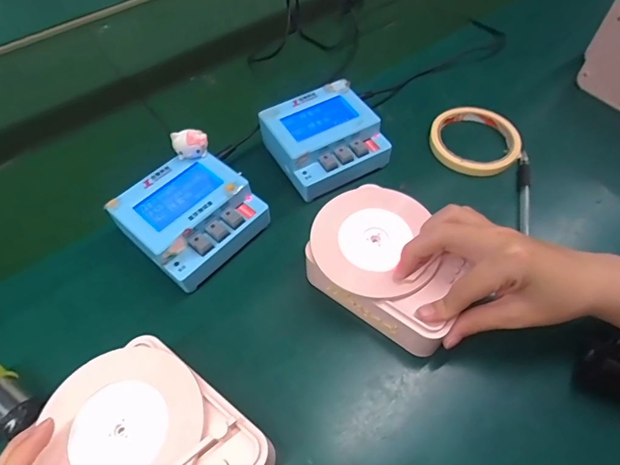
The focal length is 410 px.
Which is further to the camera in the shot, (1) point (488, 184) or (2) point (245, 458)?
(1) point (488, 184)

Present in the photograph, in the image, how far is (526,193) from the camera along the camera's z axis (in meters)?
0.40

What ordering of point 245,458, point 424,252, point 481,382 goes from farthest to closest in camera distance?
point 481,382
point 424,252
point 245,458

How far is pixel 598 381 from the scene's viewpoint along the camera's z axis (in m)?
0.28

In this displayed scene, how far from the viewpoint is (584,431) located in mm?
299

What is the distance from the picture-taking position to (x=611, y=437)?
0.967ft

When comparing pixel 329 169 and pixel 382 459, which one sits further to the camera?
pixel 329 169

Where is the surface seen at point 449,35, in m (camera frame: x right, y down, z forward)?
(0.201, -0.284, 0.586)

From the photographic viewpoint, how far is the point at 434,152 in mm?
437

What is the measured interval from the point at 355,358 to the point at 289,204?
16.9 cm

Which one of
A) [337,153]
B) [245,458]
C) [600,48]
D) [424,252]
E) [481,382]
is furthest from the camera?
[600,48]

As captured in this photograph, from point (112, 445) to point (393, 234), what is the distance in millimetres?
238

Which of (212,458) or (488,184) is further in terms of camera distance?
(488,184)

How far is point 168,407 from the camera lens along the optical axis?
0.858ft

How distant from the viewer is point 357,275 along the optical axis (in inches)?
12.13

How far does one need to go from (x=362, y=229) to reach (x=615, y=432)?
0.778 feet

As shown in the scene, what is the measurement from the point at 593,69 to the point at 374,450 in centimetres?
51.2

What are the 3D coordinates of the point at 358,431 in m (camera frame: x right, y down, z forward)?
(0.035, 0.144, 0.297)

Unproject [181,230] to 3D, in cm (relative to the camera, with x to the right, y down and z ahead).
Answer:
(-10.4, -0.2, 33.5)

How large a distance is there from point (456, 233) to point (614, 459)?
204 millimetres

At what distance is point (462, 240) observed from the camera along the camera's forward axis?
27.0cm

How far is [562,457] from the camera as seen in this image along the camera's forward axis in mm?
292

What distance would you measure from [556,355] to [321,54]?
47.6 cm
